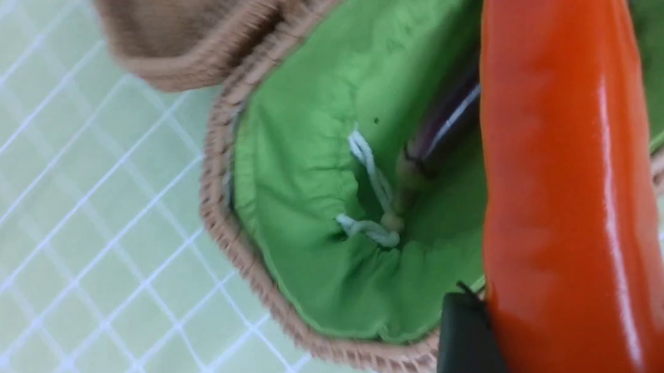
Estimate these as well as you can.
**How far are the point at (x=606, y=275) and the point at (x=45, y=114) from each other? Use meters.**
0.430

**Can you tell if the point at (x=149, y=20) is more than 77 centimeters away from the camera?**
no

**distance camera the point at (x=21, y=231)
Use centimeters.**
43.2

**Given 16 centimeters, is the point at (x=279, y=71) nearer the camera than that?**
no

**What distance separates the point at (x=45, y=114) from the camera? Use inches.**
17.0

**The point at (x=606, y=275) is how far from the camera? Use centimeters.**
9.6

